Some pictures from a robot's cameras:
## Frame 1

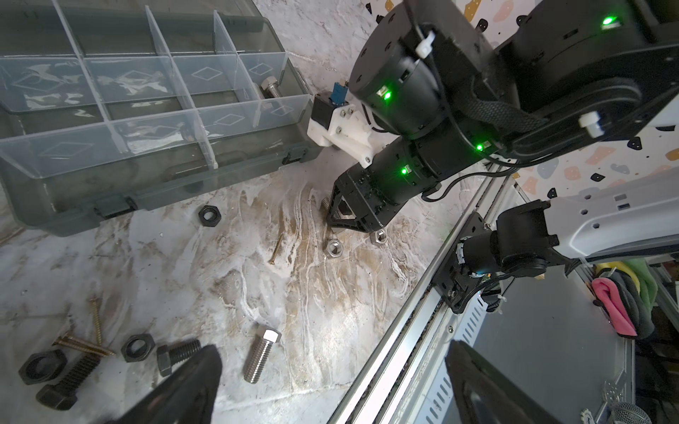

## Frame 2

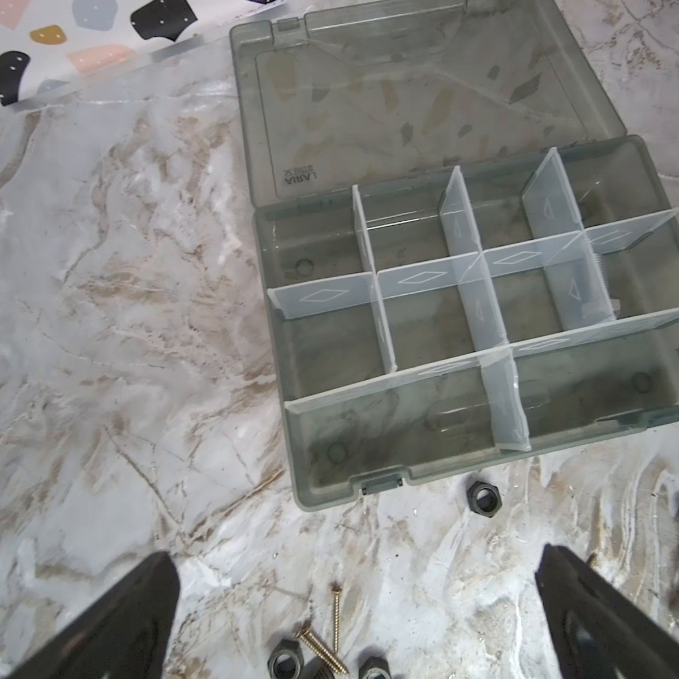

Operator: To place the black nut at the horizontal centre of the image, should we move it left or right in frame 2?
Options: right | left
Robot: left
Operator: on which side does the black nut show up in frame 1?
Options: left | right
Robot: left
